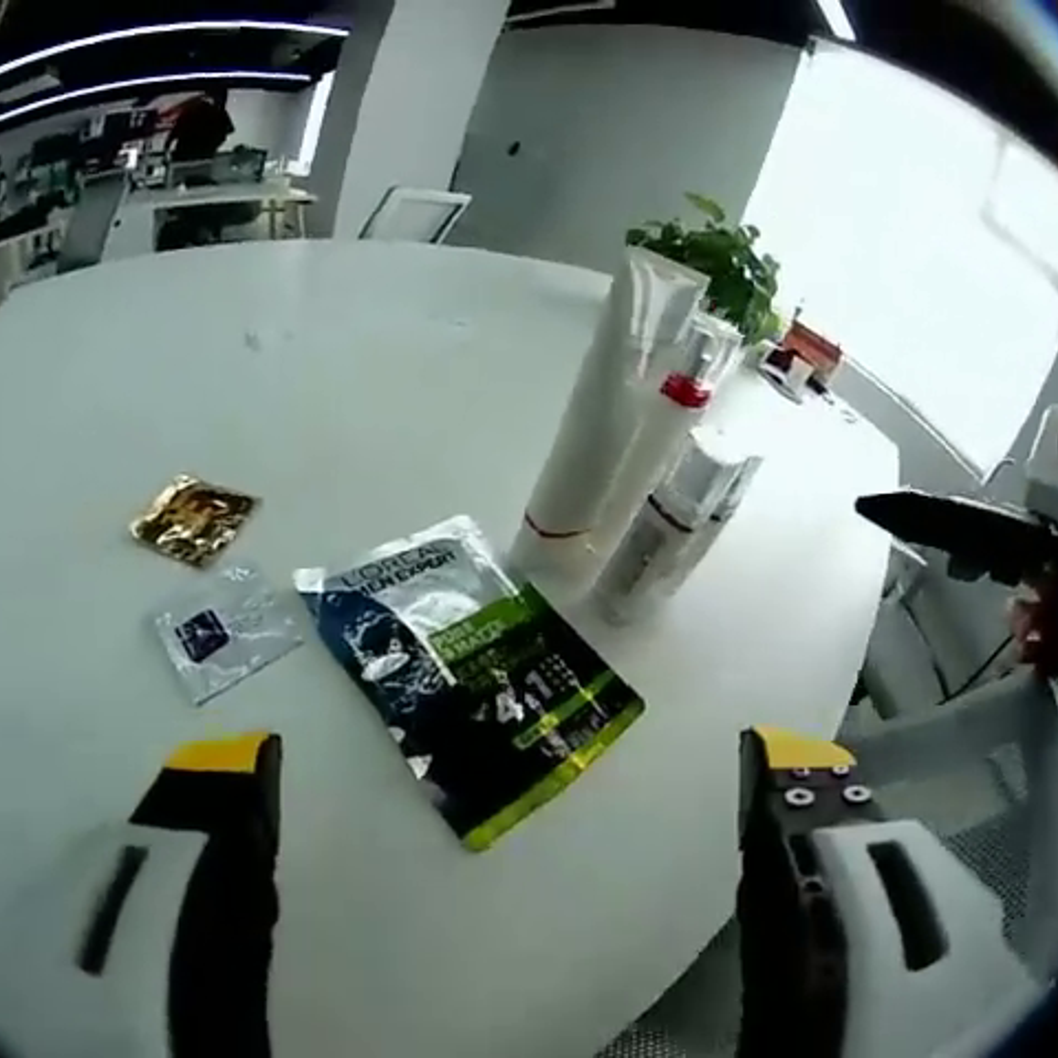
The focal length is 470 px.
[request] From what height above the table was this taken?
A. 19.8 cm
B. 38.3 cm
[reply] A.
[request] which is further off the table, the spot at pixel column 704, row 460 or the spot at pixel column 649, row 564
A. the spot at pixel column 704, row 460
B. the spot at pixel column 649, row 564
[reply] A.
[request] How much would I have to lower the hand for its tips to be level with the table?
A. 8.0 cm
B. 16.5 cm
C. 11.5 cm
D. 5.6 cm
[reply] A.
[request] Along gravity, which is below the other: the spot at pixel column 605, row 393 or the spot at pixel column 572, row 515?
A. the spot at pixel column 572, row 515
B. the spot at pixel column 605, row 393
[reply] A.
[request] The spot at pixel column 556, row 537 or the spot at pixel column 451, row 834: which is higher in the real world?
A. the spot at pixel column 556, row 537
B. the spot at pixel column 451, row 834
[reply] A.
